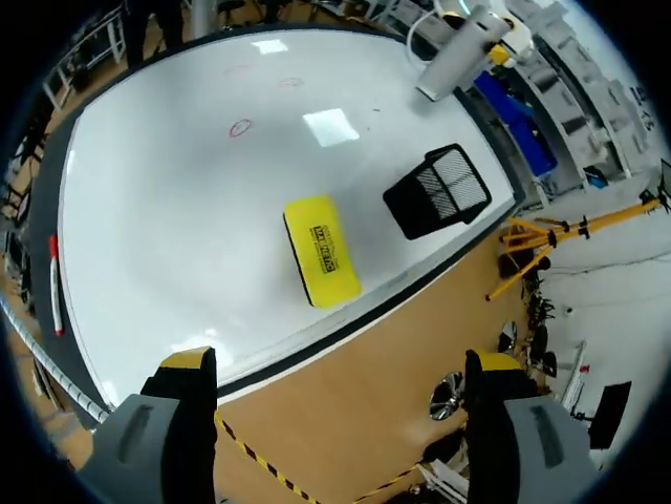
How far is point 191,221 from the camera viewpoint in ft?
0.644

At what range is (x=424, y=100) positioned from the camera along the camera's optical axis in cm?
36.0

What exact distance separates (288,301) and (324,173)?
154mm

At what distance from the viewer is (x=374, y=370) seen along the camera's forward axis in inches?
40.94

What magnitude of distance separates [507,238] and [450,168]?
177.6 centimetres

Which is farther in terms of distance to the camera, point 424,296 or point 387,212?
point 424,296

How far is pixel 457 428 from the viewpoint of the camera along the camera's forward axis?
3.847 feet

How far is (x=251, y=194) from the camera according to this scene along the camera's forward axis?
0.222 m

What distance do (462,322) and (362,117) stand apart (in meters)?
1.422

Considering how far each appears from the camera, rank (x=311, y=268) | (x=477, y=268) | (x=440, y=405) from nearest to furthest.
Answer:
1. (x=311, y=268)
2. (x=440, y=405)
3. (x=477, y=268)

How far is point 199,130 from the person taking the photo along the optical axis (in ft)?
0.690

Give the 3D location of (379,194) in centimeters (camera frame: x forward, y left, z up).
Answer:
(27.4, -4.9, 8.0)

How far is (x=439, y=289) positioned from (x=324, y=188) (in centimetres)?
120.5

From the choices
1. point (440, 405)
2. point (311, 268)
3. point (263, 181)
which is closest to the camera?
point (311, 268)

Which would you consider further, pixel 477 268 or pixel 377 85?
pixel 477 268

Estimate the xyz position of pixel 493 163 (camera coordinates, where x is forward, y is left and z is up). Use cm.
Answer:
(40.2, -36.3, 22.4)

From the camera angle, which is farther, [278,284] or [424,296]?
[424,296]

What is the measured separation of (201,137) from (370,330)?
41.54 inches

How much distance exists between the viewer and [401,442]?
101.3cm

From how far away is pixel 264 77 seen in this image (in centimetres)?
25.3

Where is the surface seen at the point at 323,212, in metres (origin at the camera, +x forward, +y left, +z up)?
(0.216, 0.018, 0.044)

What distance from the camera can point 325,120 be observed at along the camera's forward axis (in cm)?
27.0

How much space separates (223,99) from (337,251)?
0.915 feet
